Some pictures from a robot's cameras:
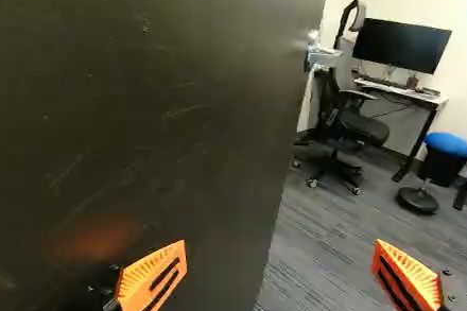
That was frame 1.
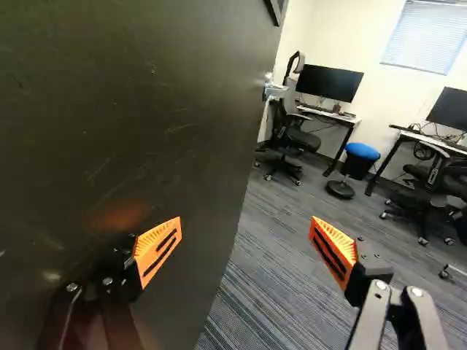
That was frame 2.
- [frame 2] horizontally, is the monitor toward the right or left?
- Right
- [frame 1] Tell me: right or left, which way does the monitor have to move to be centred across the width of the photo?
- Left
